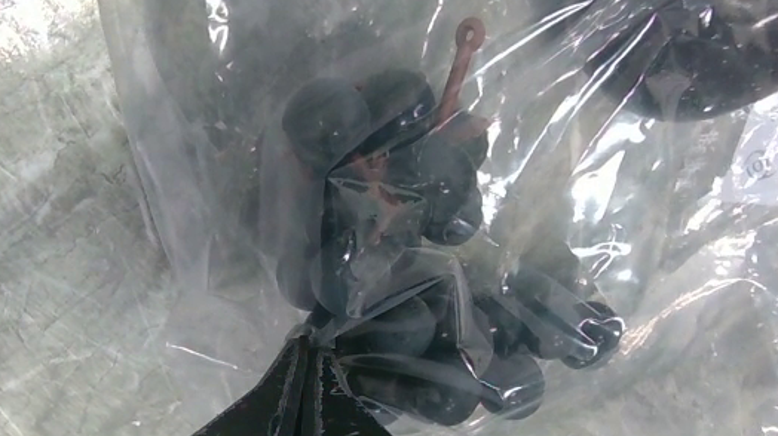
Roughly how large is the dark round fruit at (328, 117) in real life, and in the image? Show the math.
Actual size ≈ 2.3 cm
Edges: (293, 147), (359, 92)
Apparent size = √((359 - 293)² + (147 - 92)²) = 86 px
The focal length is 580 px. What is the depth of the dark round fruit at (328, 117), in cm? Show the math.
Distance = focal length · actual size / apparent size = 580 · 2.3 / 86 = 15.5 cm
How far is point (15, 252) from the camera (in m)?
0.160
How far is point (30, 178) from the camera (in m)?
0.152
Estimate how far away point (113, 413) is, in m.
0.191
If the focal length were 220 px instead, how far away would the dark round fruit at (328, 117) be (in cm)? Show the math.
Distance = focal length · actual size / apparent size = 220 · 2.3 / 86 = 5.9 cm
